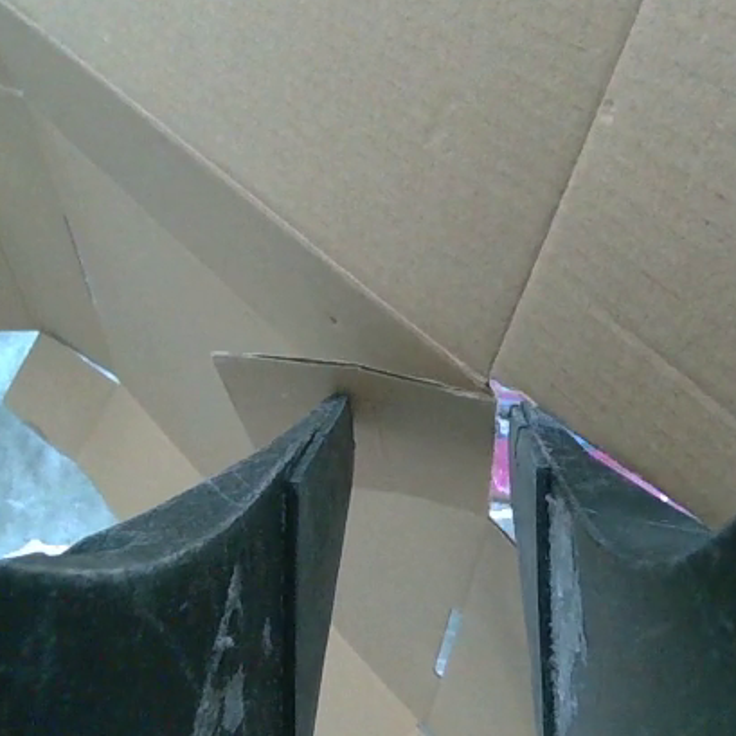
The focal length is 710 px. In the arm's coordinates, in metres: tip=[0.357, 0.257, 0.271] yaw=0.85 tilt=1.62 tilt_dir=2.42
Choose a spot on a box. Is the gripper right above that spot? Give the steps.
Box: at (411, 78)
Spot straight below the gripper: (443, 404)
Gap right in the picture: about -0.011 m
Gap up in the picture: about 0.025 m
Picture right, in the arm's axes = (cos(yaw), sin(yaw)) = (cos(0.85), sin(0.85)) = (0.660, 0.751)
Picture up, in the arm's axes = (-sin(yaw), cos(yaw)) = (-0.751, 0.660)
Move = gap right * picture right + gap up * picture up = -0.011 * (0.660, 0.751) + 0.025 * (-0.751, 0.660) = (-0.026, 0.008) m
Target = tip + move = (0.357, 0.257) + (-0.026, 0.008) = (0.331, 0.265) m
Length of the move = sqrt((-0.026)^2 + 0.008^2) = 0.027 m
Lined up (within 0.02 m)? 0.027 >= 0.02, so no
